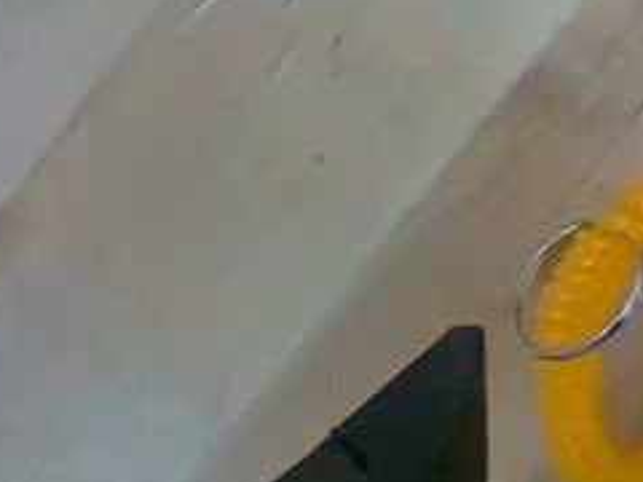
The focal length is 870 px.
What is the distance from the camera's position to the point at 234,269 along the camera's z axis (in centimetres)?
13.8

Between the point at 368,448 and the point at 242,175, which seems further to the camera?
the point at 242,175

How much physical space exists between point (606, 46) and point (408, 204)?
1.53 inches

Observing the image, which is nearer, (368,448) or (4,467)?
(368,448)

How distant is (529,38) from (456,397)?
65mm

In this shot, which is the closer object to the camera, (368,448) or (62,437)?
(368,448)

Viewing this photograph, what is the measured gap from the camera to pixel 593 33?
0.126m

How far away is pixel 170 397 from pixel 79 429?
0.57 inches

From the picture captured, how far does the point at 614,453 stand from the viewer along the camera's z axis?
0.442ft

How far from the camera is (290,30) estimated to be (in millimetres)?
130

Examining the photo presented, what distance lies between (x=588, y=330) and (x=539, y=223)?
0.018 m

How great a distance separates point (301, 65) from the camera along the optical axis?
0.131 meters

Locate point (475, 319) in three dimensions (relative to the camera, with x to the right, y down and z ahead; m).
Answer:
(0.025, 0.013, 0.137)

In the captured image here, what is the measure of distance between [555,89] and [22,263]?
0.273ft

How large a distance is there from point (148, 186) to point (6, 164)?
20 millimetres

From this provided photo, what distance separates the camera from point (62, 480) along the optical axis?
0.148 meters

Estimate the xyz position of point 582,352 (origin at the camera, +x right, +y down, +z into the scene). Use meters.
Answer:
(0.041, 0.017, 0.131)

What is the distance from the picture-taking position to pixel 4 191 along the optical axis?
139 millimetres

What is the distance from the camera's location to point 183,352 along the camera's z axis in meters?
0.142

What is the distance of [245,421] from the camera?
0.144 m

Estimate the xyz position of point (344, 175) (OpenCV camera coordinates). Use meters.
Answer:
(0.004, -0.010, 0.134)
